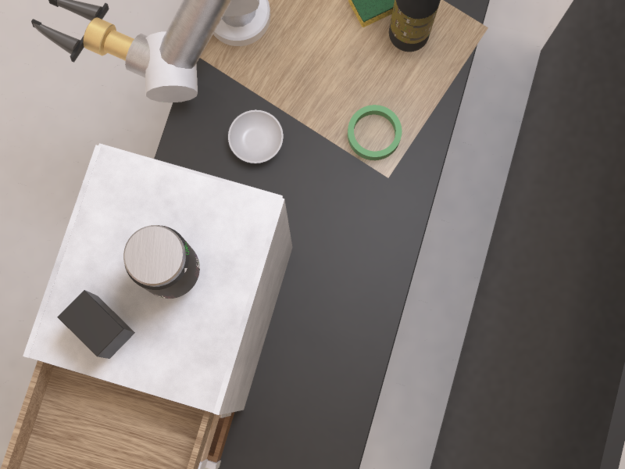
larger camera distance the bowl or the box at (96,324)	the bowl
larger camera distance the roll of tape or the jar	the roll of tape
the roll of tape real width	0.10 meters
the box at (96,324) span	0.09 meters
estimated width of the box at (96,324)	0.05 meters
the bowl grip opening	0.10 meters
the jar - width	0.08 meters
